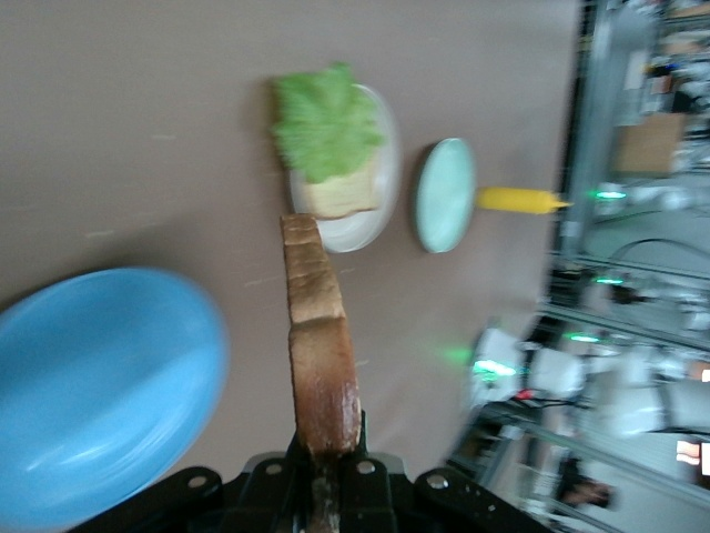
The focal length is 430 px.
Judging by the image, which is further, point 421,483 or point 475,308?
point 475,308

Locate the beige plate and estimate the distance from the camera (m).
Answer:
(382, 170), 0.601 m

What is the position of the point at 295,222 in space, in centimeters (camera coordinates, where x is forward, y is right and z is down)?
(20.4, -3.0, -2.3)

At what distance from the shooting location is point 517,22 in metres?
0.983

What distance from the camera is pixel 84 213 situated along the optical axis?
1.027 feet

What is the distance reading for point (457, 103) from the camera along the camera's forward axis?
0.796 meters

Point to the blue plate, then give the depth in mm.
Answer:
(100, 388), 342 mm

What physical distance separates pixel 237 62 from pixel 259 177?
0.108 meters

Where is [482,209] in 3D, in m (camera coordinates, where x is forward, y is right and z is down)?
(1.019, 0.292, -0.147)

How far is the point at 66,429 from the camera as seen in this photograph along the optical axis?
1.067ft

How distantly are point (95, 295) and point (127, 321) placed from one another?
0.036m

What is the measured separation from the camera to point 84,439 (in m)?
0.339

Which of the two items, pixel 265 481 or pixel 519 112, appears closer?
pixel 265 481

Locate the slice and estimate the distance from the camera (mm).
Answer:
(315, 332), 141 mm

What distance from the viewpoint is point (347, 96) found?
0.464 metres

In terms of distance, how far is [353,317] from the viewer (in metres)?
0.641

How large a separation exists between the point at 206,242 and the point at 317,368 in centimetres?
31.0

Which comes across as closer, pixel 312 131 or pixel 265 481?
pixel 265 481

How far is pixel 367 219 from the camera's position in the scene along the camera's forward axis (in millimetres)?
591

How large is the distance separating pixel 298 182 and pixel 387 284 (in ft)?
0.974
